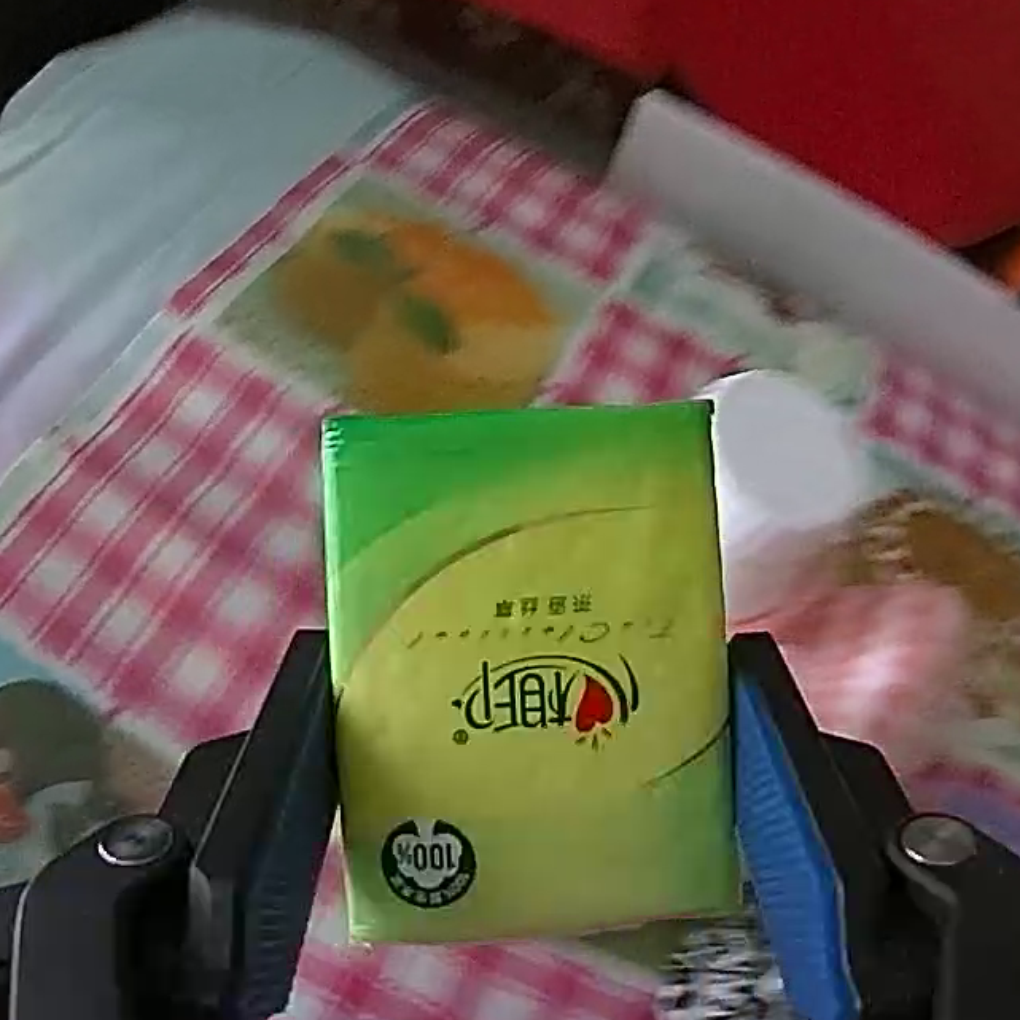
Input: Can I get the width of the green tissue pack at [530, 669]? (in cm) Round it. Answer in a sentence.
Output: The span of the green tissue pack at [530, 669] from edge to edge is 4 cm.
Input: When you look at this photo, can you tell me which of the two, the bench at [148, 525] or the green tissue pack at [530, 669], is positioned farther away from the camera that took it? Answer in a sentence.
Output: Of the bench at [148, 525] and the green tissue pack at [530, 669], the one sitting further away is the bench.
